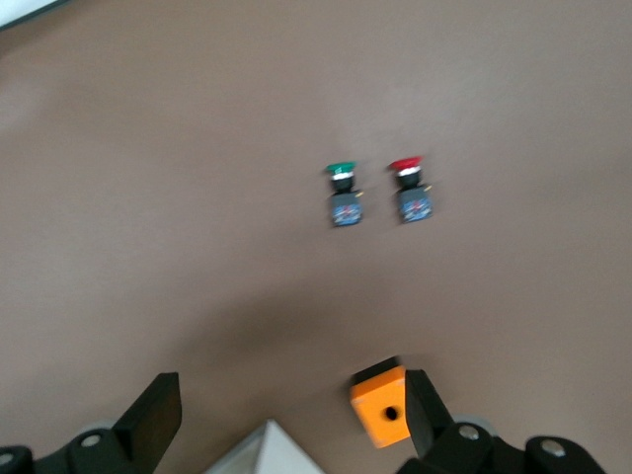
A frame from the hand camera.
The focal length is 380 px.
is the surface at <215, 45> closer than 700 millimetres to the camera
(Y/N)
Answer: Y
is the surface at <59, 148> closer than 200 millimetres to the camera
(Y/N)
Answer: N
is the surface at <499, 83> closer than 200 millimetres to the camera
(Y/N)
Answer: N
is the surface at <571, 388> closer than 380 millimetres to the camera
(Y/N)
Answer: N
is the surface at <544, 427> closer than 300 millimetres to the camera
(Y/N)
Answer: N
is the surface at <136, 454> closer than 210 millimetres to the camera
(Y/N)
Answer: Y
